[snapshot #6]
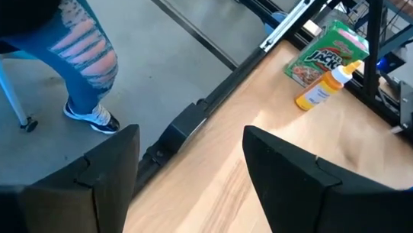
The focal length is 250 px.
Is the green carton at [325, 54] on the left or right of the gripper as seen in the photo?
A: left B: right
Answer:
B
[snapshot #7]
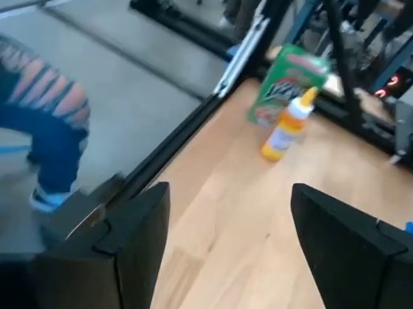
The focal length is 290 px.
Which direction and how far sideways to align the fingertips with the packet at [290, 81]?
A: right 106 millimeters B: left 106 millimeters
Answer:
A
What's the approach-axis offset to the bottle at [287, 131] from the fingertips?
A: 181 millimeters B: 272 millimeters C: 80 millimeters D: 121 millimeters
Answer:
B
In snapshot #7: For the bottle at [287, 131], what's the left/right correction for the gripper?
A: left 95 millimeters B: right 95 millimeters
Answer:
B
